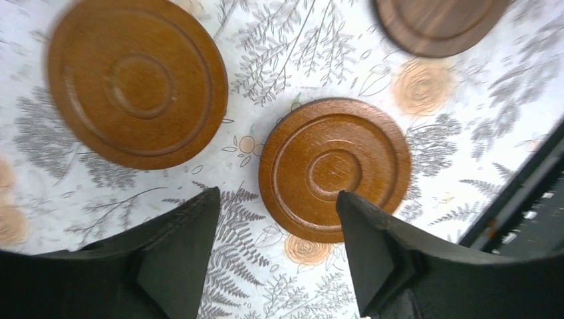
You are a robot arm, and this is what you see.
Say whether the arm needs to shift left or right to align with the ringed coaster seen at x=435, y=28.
right
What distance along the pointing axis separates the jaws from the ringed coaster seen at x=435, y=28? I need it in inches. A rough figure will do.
~4 inches
